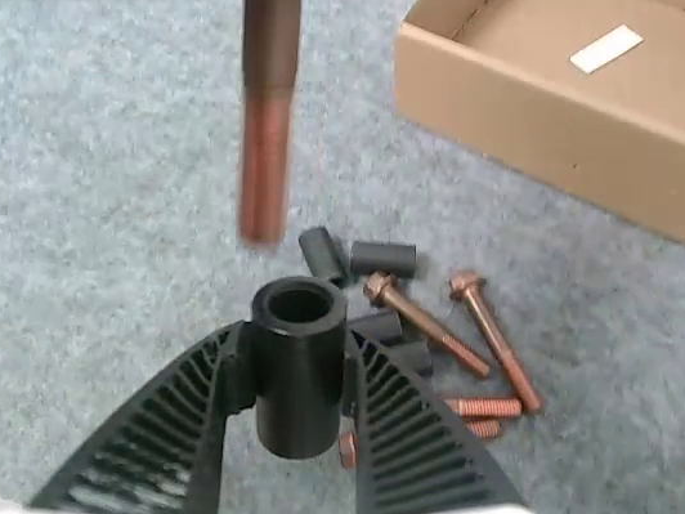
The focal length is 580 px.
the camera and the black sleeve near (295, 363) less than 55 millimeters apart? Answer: No.
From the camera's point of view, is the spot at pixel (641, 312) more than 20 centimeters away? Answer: Yes.
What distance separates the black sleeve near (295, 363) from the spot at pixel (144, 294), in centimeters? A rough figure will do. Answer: 23 centimeters.
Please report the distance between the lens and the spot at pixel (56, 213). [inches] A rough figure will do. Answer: 14 inches.
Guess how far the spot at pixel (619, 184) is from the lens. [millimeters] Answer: 308 millimeters.
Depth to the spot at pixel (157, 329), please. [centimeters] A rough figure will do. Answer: 31 centimeters.
